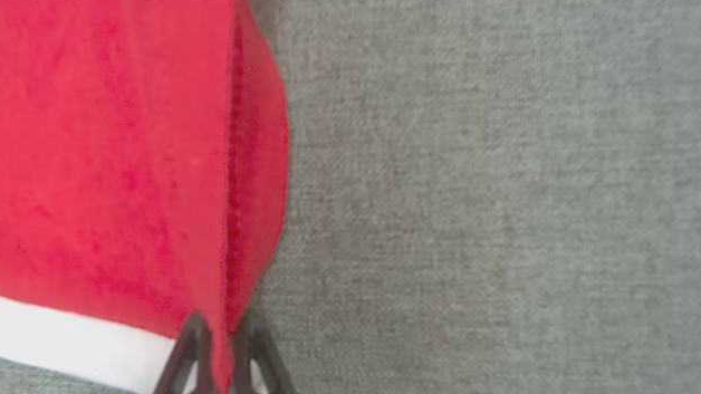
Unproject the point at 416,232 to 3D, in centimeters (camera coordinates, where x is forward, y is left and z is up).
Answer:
(9.8, -1.1, -0.6)

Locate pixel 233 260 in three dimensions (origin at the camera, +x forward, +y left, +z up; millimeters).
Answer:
(98, 21, -11)

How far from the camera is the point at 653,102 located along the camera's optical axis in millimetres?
99

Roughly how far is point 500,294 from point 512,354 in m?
0.011

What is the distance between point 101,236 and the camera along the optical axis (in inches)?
4.01

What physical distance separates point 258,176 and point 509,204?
0.043 m

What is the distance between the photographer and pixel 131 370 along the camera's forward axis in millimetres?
100

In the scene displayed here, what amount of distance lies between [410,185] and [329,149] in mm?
15

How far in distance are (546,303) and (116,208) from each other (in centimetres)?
8.0

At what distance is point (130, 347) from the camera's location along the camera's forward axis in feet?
0.329

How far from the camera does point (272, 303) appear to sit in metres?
0.100

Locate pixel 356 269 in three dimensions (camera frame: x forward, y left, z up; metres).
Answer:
(0.098, -0.001, -0.013)

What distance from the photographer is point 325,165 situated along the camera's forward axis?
0.326 feet

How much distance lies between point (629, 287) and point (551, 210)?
0.059 feet

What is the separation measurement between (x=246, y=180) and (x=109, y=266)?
32 mm

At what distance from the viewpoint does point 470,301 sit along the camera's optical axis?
3.87 inches

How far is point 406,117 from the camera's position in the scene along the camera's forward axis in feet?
0.327

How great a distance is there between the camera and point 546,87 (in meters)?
0.100
